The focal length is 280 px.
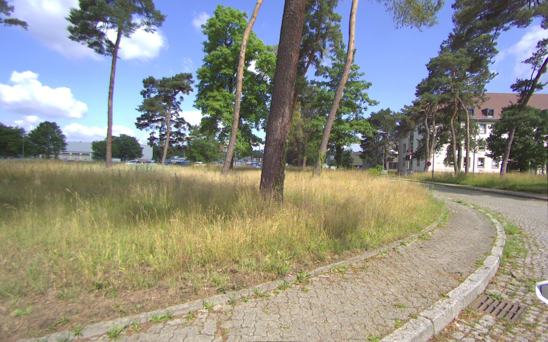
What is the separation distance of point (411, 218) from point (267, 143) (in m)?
3.80

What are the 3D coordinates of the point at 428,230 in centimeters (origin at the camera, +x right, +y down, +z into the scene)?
(340, 124, 626)

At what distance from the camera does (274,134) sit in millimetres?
6531

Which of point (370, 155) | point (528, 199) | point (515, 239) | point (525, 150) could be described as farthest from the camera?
point (370, 155)

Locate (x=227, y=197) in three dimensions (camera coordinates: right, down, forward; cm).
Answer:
(-112, 55, 643)

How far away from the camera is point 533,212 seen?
32.6 feet

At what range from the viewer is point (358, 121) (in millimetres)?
29049

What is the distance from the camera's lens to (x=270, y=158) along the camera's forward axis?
6.61 metres

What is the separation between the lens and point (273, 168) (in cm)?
666

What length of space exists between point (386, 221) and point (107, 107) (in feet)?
99.0

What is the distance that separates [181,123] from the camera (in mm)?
42442

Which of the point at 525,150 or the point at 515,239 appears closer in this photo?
the point at 515,239

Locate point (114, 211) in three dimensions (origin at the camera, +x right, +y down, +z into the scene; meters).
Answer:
(-3.08, 0.70, 5.36)

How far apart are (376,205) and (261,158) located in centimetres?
284

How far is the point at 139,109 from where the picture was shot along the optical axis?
35762 millimetres

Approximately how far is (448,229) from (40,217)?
8.33 metres

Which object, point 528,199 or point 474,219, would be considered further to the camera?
point 528,199

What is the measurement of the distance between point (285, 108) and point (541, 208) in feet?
38.0

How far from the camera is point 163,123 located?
40.9 m

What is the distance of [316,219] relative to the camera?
5.05 meters

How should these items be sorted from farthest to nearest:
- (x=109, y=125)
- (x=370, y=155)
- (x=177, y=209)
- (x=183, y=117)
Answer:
(x=370, y=155), (x=183, y=117), (x=109, y=125), (x=177, y=209)

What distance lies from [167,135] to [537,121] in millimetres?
58230
